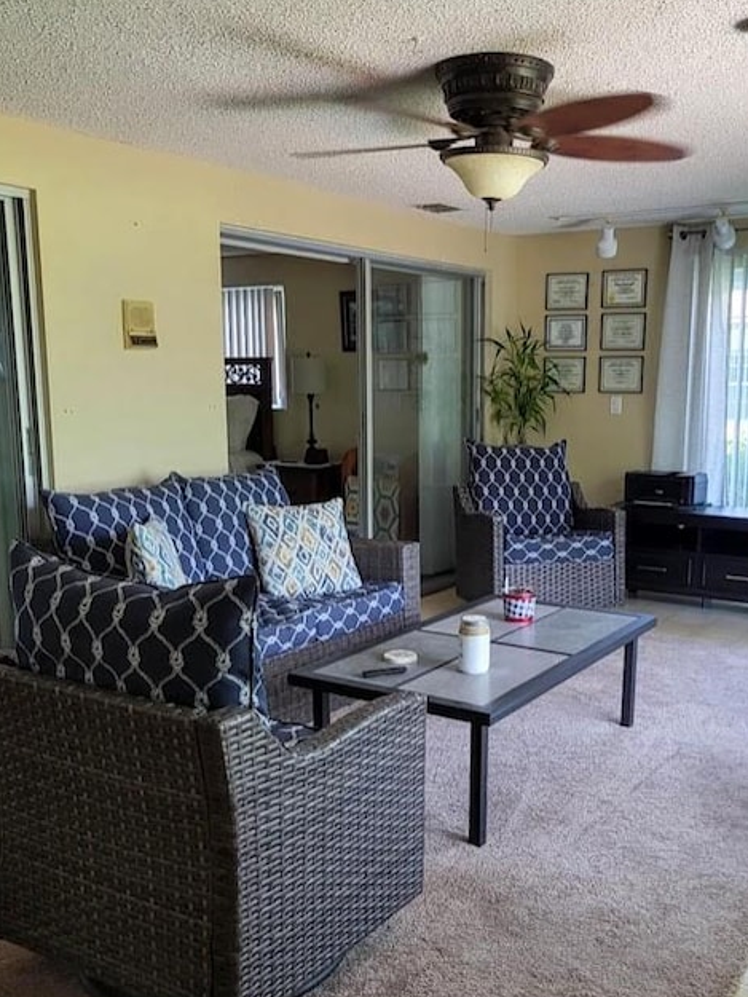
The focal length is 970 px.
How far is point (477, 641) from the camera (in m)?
3.080
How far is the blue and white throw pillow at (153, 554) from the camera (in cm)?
359.4
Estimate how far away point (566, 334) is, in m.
6.750
